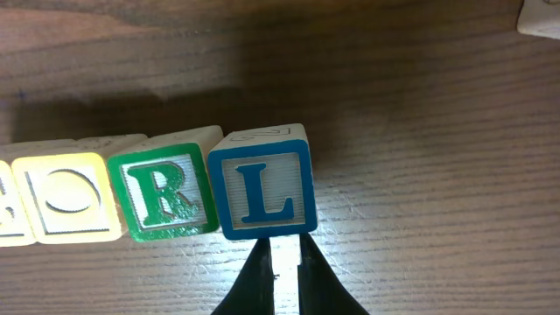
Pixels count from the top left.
Query: In the photo, does the yellow block seen at (x=16, y=233) appear to the left of the hand? Yes or no?
Result: yes
Query: Give the lateral move that would center the gripper on the blue-faced cube seen at (x=259, y=160). Answer in a sentence.
Result: The horizontal offset in the image from the tool tip to the blue-faced cube seen at (x=259, y=160) is 0.5 cm left.
Query: How much distance separates the camera from the blue-faced cube seen at (x=259, y=160)? Answer in a sentence.
Result: From the viewpoint of this photo, the blue-faced cube seen at (x=259, y=160) is 8.3 cm away.
